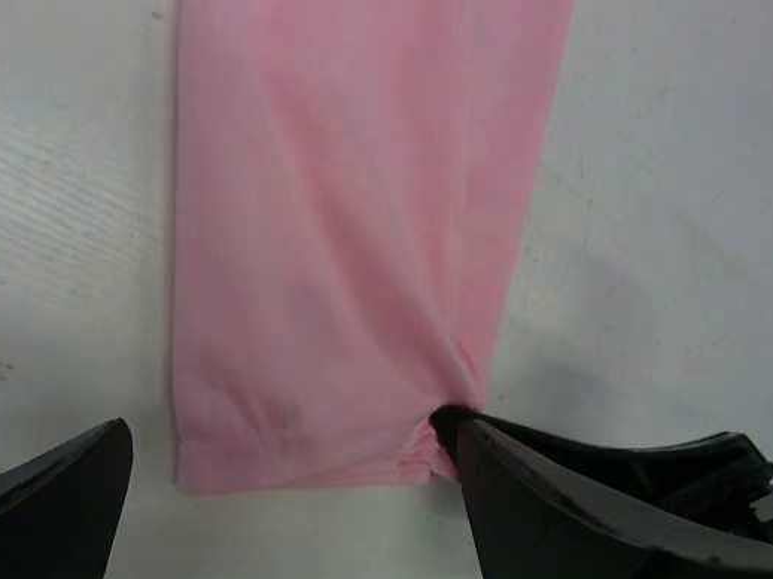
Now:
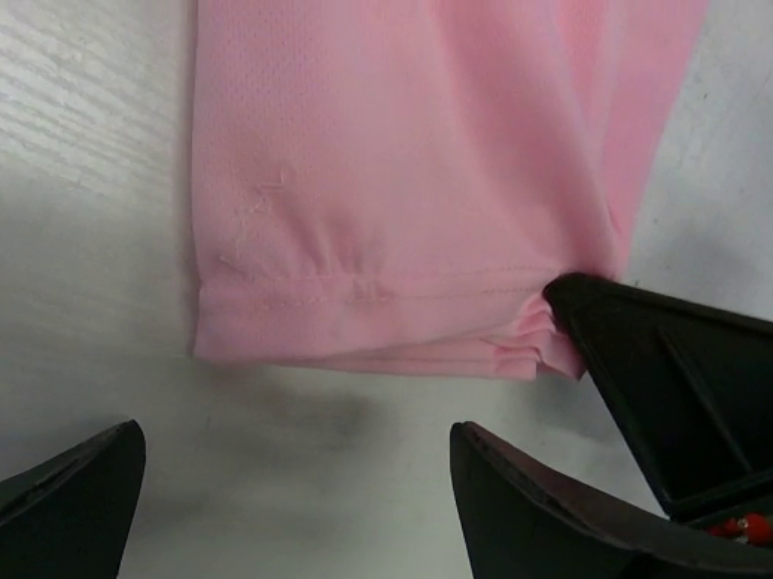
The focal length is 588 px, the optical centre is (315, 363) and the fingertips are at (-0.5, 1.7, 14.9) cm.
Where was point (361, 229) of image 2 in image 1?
[284, 404]
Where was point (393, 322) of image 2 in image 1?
[312, 457]
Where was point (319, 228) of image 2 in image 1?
[256, 406]
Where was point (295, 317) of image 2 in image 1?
[243, 462]
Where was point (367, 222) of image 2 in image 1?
[288, 399]
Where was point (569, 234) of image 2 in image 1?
[441, 380]
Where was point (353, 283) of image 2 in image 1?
[281, 436]
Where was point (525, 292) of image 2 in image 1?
[413, 422]
